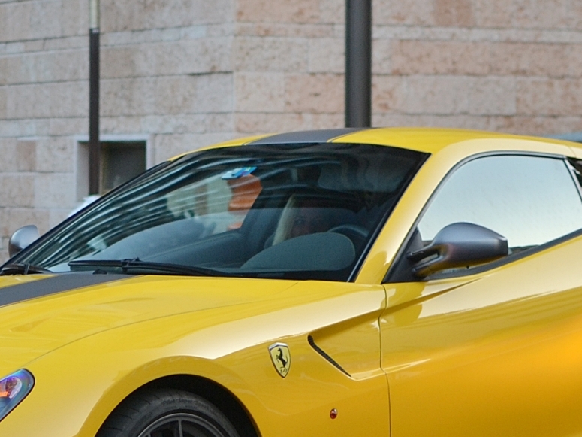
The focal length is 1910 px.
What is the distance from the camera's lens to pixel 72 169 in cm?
1712

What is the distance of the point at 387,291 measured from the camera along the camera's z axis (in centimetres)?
574

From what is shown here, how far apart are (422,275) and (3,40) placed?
12.5 metres

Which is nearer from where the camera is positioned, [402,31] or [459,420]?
[459,420]

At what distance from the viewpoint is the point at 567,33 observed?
674 inches

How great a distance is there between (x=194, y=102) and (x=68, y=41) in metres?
1.75

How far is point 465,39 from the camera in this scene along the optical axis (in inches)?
655

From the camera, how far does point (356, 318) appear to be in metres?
5.59

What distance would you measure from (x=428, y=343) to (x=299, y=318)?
49cm

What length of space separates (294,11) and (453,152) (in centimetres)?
974

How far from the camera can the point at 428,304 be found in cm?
583

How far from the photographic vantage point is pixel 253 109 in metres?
15.7

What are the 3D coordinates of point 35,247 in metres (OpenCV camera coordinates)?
(-0.88, 0.10, 6.54)

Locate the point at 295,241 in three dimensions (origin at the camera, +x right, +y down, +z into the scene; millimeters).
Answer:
(13, 70, 5975)

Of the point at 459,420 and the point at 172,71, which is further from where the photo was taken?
the point at 172,71

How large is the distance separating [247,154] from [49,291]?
1.11 m

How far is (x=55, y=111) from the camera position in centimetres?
1728

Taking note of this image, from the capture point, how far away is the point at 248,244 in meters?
6.01

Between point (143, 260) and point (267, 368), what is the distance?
914 mm

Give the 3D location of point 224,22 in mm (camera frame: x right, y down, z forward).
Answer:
(-549, -1599, 15738)
